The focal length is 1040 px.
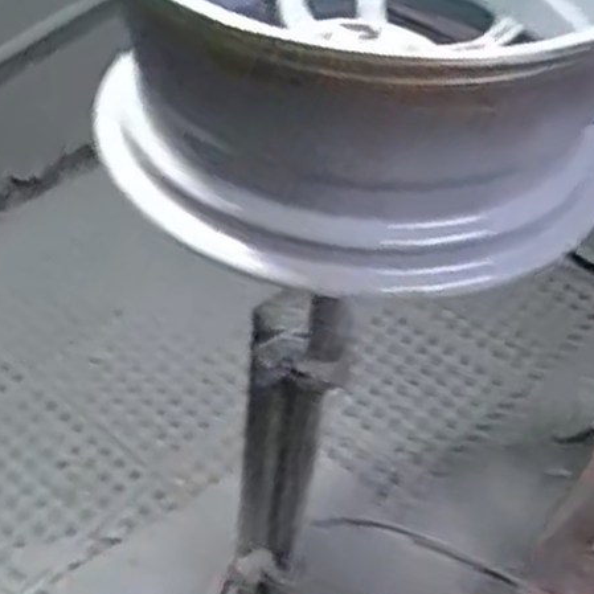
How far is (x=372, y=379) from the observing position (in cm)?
182.8

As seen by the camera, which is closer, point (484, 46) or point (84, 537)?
point (484, 46)

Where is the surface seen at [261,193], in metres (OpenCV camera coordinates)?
(-0.026, -0.074, 0.745)

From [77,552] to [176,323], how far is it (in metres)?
0.495

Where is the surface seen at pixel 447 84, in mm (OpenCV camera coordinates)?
(89, -128, 633)

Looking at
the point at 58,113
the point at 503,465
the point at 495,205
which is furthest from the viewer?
the point at 58,113

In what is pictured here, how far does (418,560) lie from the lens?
5.320ft

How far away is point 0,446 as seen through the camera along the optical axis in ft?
5.669

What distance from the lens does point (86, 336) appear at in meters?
1.959

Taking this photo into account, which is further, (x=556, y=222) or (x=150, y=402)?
(x=150, y=402)

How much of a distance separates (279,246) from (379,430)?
3.499ft

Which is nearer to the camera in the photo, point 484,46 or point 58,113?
point 484,46

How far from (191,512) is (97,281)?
2.412 feet

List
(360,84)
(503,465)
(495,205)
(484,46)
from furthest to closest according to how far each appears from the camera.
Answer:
1. (503,465)
2. (484,46)
3. (495,205)
4. (360,84)

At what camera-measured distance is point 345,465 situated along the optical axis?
1695 mm

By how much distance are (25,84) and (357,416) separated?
910 mm

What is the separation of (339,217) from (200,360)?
3.763 ft

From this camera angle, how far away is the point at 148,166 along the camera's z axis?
0.790m

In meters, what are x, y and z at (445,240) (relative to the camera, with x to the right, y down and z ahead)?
(0.103, -0.041, 0.746)

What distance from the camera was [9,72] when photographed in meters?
1.959

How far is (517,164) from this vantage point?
2.340ft

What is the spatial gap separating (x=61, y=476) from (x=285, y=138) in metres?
1.135

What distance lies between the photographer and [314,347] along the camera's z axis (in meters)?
1.070
